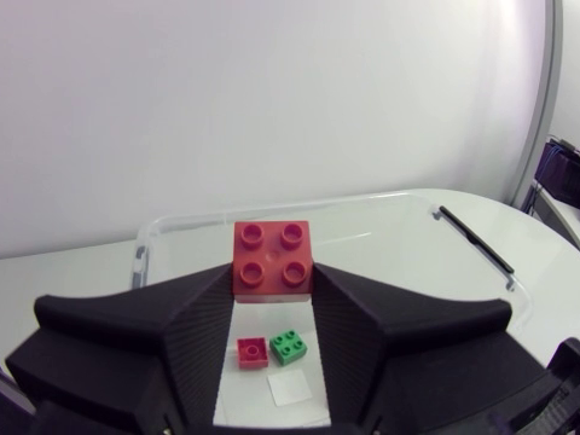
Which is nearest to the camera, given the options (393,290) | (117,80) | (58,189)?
(393,290)

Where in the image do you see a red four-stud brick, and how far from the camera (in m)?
(273, 259), 0.105 m

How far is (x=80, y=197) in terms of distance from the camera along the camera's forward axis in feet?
1.160

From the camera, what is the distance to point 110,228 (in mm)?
410

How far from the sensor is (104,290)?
326mm

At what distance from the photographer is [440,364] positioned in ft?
0.127

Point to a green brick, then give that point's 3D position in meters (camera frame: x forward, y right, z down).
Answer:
[289, 346], at (0.283, 0.001, 0.144)

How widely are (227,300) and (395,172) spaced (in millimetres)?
658

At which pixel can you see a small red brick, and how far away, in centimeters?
(254, 351), 27.7 centimeters

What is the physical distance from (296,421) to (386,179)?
0.578m

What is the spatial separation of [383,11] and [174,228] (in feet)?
1.753

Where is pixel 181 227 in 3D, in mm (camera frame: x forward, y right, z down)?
(205, -85, 9)

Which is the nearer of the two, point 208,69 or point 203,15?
point 203,15

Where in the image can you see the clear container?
(187, 226)

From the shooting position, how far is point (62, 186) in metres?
0.328

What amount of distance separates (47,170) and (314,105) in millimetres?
475

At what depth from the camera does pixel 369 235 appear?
28.0 cm

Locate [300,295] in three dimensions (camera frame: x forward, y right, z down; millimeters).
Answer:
(100, 4, 29)

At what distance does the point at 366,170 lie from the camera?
2.007ft

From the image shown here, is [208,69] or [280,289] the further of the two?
[208,69]

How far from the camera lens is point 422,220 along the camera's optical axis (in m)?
0.266
